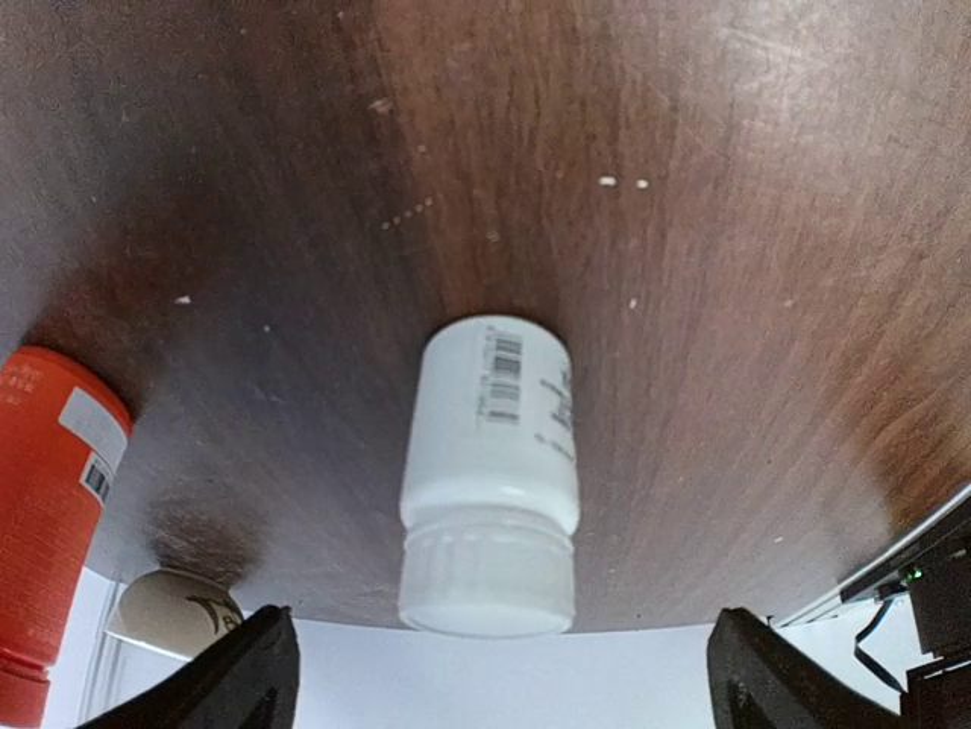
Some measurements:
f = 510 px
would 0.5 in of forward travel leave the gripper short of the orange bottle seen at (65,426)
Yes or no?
Yes

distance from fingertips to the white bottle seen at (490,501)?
roughly 4 cm

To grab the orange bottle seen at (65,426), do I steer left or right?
Left, no doubt.

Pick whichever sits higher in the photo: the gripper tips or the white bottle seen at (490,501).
In the photo, the white bottle seen at (490,501) appears higher than the gripper tips.

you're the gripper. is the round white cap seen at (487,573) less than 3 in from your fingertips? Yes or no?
Yes

